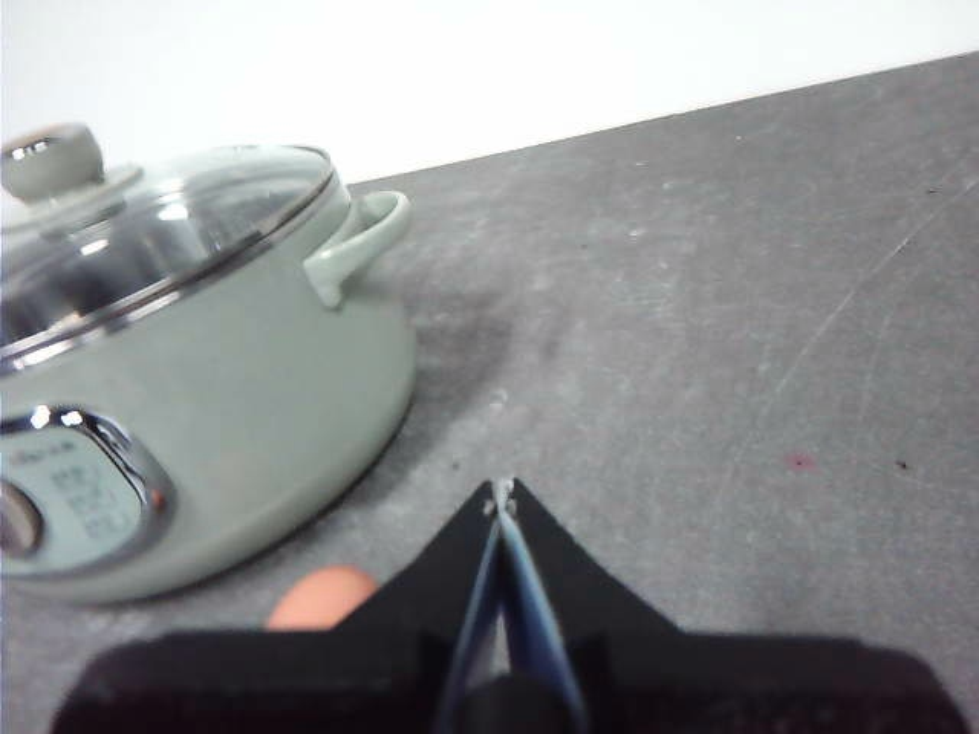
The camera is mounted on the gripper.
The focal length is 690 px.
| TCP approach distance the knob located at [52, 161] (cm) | 20.3 |
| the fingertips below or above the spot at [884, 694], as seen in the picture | above |
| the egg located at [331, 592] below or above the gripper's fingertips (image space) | below |
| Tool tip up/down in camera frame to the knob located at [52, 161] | up |
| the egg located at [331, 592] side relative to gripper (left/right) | left |
